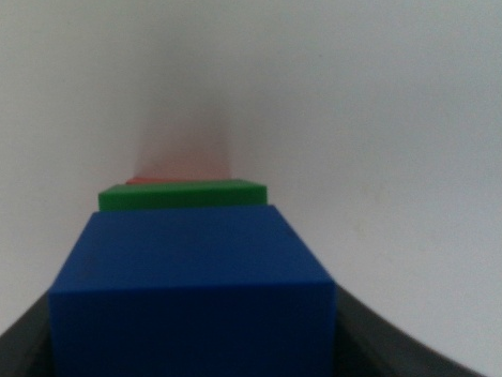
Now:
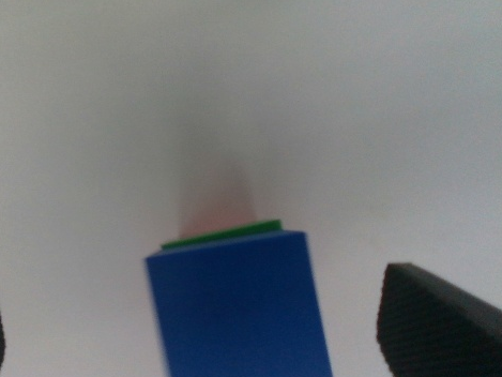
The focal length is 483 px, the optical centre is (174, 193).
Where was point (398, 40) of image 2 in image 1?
out of view
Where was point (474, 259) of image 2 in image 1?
[465, 267]
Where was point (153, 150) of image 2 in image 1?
[123, 64]
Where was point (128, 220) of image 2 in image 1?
[77, 145]
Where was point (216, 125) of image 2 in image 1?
[207, 50]
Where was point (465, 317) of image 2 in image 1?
on the gripper
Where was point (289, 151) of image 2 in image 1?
[287, 100]
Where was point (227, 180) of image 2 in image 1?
[206, 120]
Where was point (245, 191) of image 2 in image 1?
[225, 138]
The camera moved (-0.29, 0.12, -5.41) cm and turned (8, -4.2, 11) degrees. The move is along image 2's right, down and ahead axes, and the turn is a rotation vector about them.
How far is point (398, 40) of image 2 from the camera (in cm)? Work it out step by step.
Match in image 1: out of view, so can't triangulate
Estimated depth ≈ 28.9 cm
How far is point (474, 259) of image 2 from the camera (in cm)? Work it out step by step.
Match in image 1: (465, 267)
Lens distortion: small
With the camera's turn undone = (465, 267) rotated by (-8, 4.2, -11) degrees = (540, 277)
Disparity in x = 540 - 474 = 66 px
Pixels from centre = 540 - 174 = 366 px
Depth = (focal length * move right - pixels from centre * move ahead) / disparity = (483 * (-0.29) - 366 * (-5.41)) / 66 = (-140.07 - (-1980.06)) / 66 = 1839.99 / 66 = 27.9 cm
